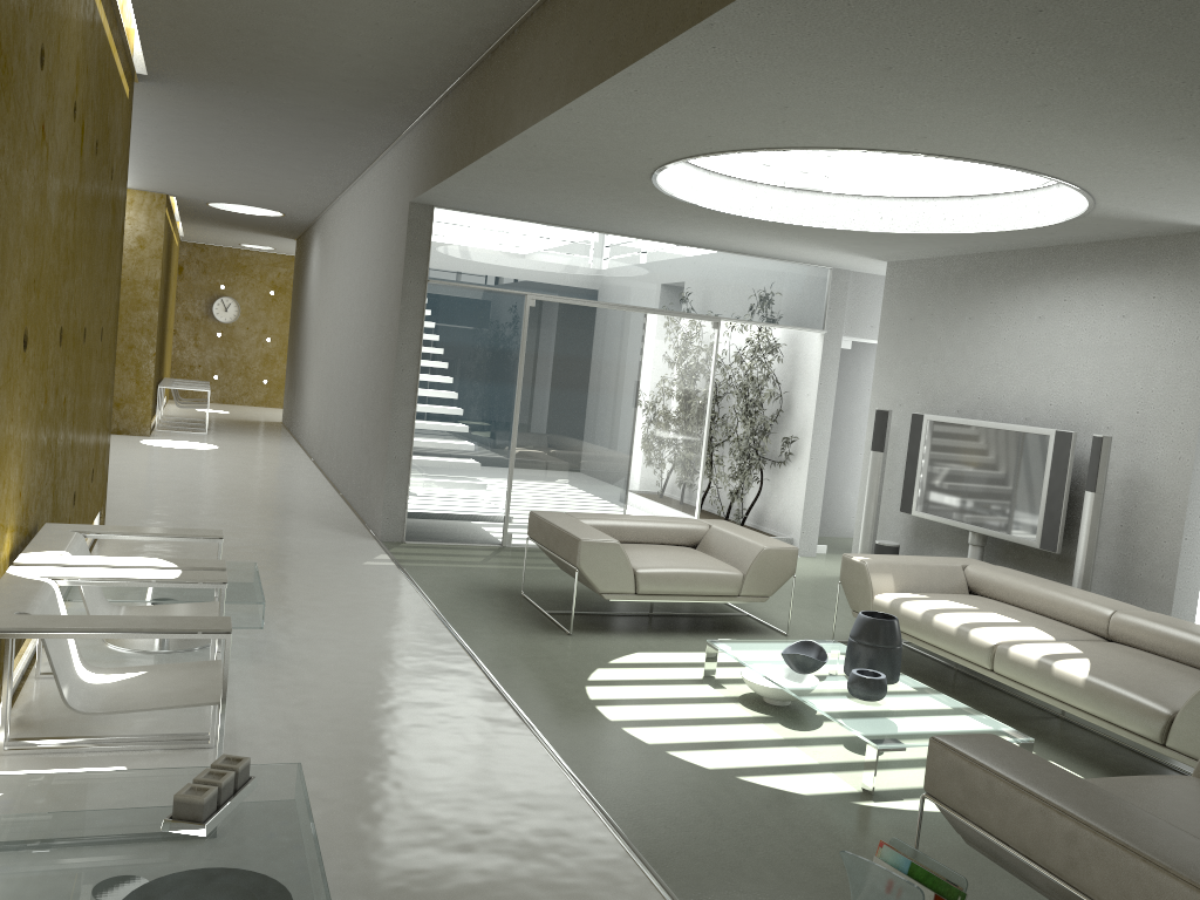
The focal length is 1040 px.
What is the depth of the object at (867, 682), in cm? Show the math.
Edges: (846, 684), (887, 684)
True span: about 18.4 cm
Span in the image = 887 - 846 = 41 px
Distance = focal length * true span / span in the image = 1040 * 18.4 / 41 = 466.7 cm
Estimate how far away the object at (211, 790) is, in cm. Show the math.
Edges: (243, 756), (175, 833)
True span: about 27.0 cm
Span in the image = sqrt((243 - 175)^2 + (833 - 756)^2) = 103 px
Distance = focal length * true span / span in the image = 1040 * 27.0 / 103 = 272.6 cm
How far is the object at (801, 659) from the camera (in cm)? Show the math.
Edges: (781, 655), (827, 655)
True span: about 22.5 cm
Span in the image = 827 - 781 = 46 px
Distance = focal length * true span / span in the image = 1040 * 22.5 / 46 = 508.7 cm
